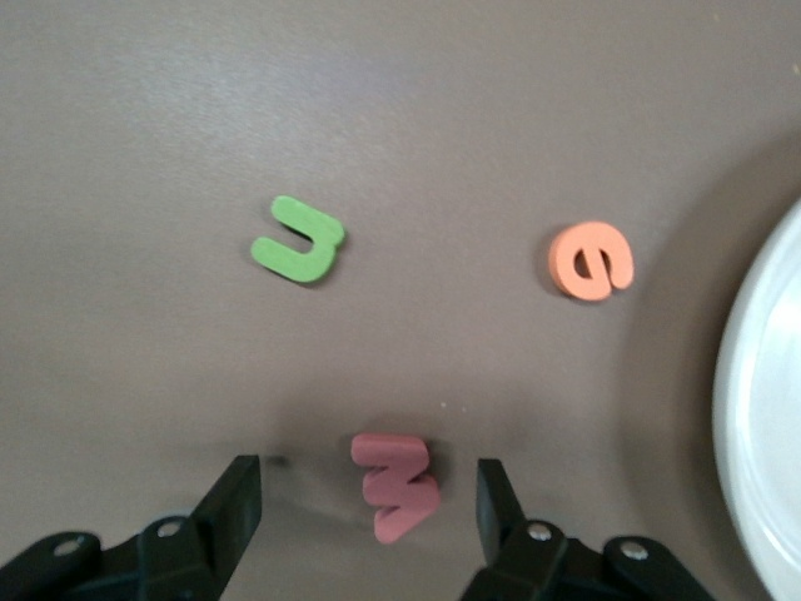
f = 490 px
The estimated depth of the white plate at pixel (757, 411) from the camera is 16 cm.
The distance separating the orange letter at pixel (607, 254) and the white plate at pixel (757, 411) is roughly 7 cm.
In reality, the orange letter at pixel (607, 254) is 3 cm wide.
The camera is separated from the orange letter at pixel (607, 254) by 16 cm.
